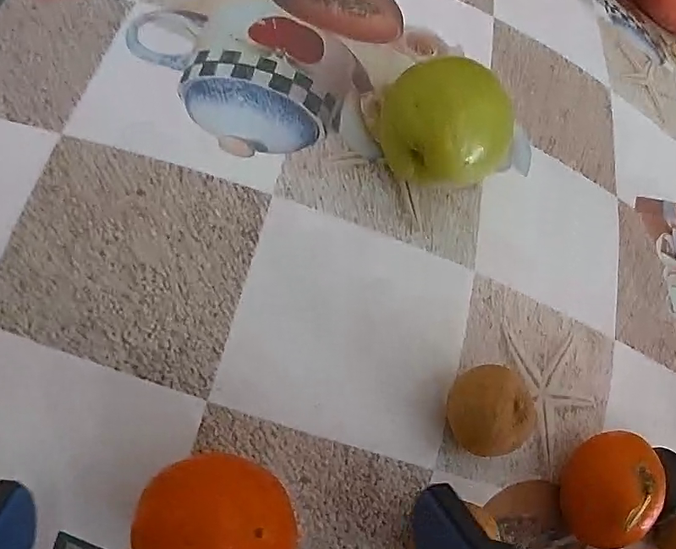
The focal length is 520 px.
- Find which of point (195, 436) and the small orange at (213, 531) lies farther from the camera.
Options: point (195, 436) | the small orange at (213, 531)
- point (195, 436)
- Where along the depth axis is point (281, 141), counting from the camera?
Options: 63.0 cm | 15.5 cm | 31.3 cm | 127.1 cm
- 15.5 cm
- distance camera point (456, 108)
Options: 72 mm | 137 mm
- 137 mm
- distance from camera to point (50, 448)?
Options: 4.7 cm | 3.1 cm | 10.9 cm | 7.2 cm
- 10.9 cm
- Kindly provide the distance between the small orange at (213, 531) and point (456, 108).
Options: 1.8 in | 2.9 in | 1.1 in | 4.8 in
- 4.8 in
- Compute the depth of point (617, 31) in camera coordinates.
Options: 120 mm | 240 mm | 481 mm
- 240 mm
